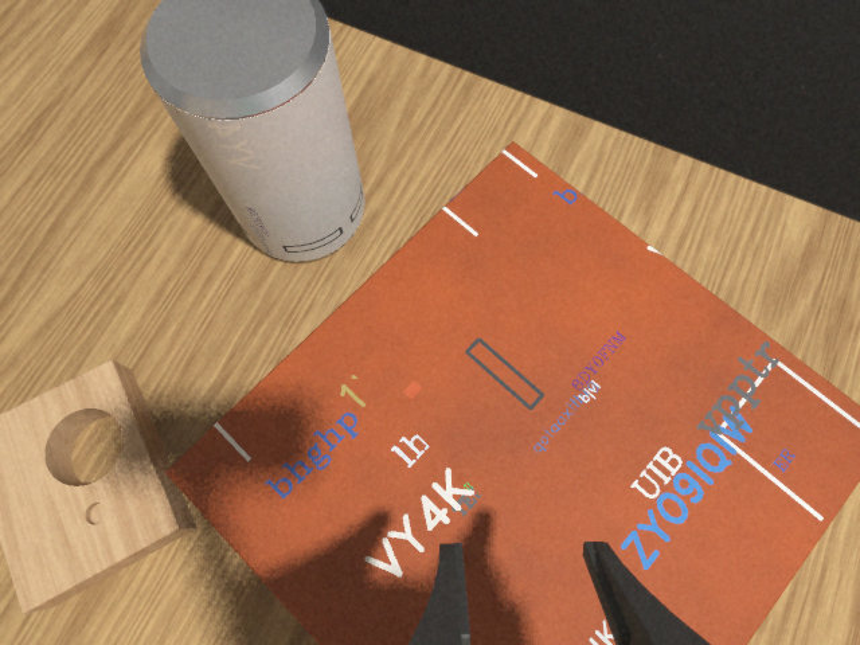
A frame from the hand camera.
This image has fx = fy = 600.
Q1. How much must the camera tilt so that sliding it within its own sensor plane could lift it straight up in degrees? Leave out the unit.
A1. 71

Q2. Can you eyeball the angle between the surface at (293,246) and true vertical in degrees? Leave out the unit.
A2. 0

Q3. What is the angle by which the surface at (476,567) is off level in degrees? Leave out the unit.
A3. 0

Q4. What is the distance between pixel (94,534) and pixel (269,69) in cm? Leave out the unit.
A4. 19.9

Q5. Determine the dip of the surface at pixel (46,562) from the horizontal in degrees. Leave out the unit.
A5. 0

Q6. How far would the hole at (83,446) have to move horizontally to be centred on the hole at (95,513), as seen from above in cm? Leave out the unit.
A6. 3.0

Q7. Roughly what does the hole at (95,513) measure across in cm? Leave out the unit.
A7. 0.9

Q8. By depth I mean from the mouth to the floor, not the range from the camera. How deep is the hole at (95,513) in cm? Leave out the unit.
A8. 0.4

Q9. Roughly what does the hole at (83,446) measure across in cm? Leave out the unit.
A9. 3.3

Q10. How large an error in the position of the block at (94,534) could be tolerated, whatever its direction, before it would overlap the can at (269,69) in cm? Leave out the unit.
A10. 8.5

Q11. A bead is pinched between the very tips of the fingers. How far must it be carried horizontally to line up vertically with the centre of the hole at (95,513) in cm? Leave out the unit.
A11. 16.4

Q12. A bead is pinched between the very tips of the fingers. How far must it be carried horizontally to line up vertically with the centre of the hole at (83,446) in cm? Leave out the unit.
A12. 17.8

